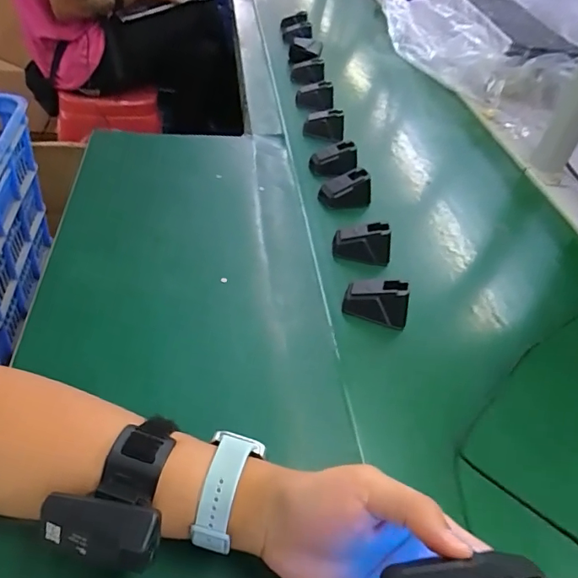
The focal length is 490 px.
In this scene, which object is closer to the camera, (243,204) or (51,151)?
(243,204)

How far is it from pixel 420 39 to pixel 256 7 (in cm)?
44.0

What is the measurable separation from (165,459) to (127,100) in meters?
1.352

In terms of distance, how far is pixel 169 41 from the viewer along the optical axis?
155.1 centimetres

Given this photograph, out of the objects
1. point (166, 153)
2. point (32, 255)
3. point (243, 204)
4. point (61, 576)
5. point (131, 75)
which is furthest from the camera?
point (131, 75)

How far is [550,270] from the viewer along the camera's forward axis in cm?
76.2

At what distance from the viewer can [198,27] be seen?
152.0 cm

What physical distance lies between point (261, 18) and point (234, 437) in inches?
50.58

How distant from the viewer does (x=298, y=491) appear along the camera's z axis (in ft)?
0.868

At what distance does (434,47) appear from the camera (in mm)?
1173

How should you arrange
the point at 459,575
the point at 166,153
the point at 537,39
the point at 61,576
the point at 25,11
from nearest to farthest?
the point at 459,575 → the point at 61,576 → the point at 166,153 → the point at 537,39 → the point at 25,11

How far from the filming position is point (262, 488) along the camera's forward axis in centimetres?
27.6

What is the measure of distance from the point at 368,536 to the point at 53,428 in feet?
0.671

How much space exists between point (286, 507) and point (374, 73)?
1304 mm

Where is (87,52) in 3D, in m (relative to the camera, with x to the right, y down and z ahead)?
(-0.548, -0.631, 1.340)

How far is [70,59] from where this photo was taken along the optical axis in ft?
4.454

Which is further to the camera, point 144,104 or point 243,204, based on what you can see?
point 144,104

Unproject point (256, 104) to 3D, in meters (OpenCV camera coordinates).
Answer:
(-0.060, -0.316, 0.885)

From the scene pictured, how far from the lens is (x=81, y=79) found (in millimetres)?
1380

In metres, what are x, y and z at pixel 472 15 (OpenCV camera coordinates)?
(0.397, -0.594, 1.199)

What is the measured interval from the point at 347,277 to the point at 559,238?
0.358 metres

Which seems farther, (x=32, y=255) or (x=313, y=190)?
(x=32, y=255)

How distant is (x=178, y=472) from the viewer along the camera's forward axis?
0.952 ft
